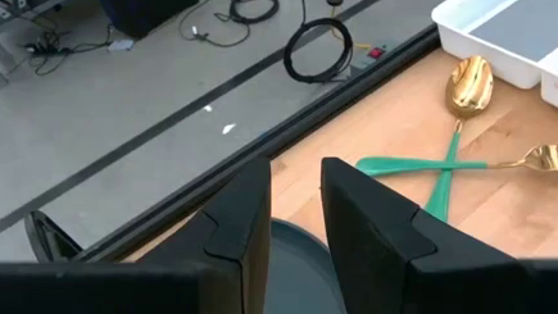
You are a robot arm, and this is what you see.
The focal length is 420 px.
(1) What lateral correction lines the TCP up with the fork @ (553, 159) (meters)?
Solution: right: 0.221 meters
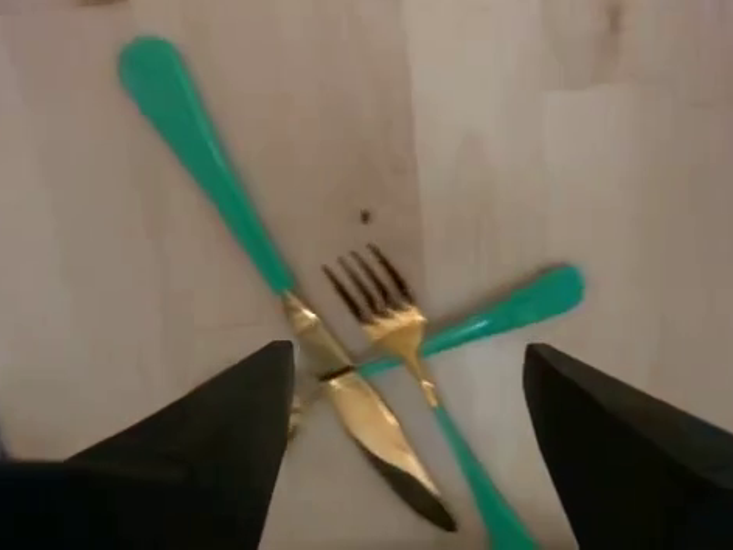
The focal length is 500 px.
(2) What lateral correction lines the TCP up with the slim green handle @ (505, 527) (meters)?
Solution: right: 0.050 meters
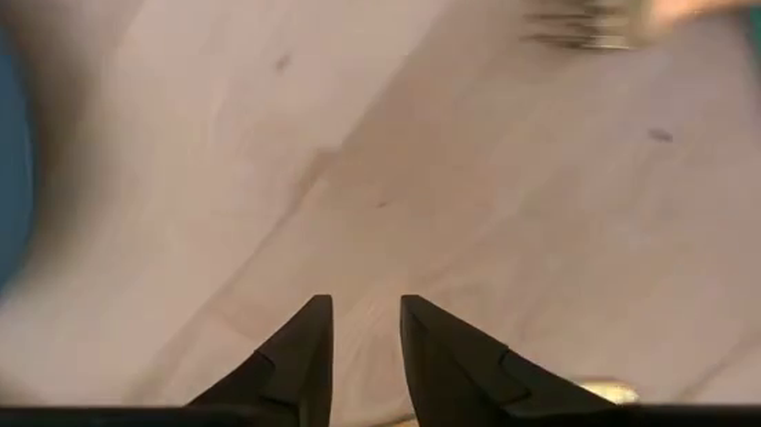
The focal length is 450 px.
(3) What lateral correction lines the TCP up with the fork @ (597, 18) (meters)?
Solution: right: 0.093 meters
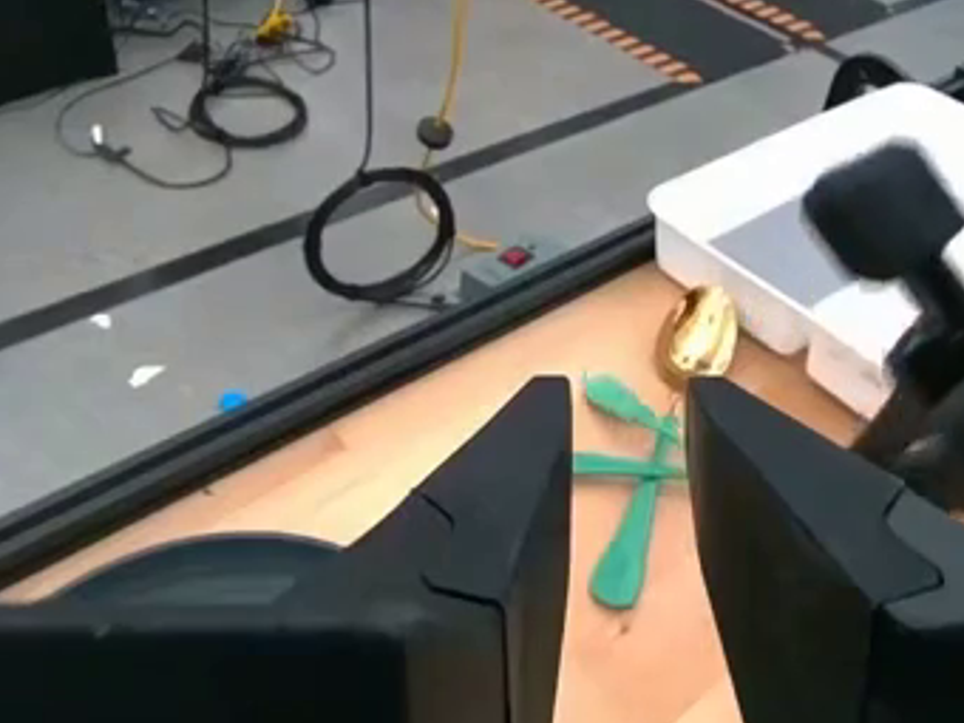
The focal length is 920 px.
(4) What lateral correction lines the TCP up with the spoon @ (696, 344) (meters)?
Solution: right: 0.068 meters
